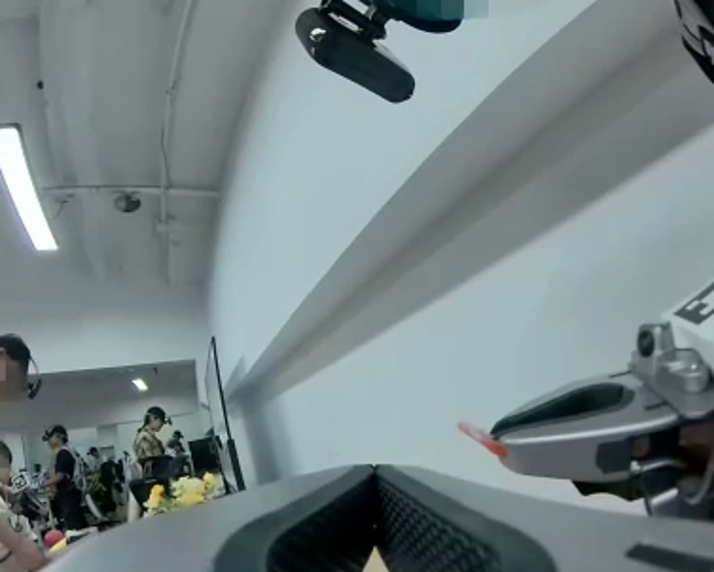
**Question:** Estimate the camera's range to pixel [213, 247]. (Unit: cm) Answer in JSON.
**Answer:** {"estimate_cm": 250}

**Question:** How far is pixel [182, 146] located from pixel [580, 250] (cm)? Answer in JSON.
**Answer:** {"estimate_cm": 233}

**Question:** Range to pixel [233, 455] (cm)? Answer in JSON.
**Answer:** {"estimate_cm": 123}

**Question:** In this picture, how far from the camera is pixel [182, 146] (cm)? Answer in JSON.
**Answer:** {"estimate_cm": 180}

**Question:** Not the pixel distance, the real one: how far is pixel [233, 455] from pixel [315, 78] (cm)? Answer in JSON.
**Answer:** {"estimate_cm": 164}

**Question:** Pixel [107, 269]: how much farther than pixel [440, 349] (cm)? Answer in JSON.
**Answer:** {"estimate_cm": 210}

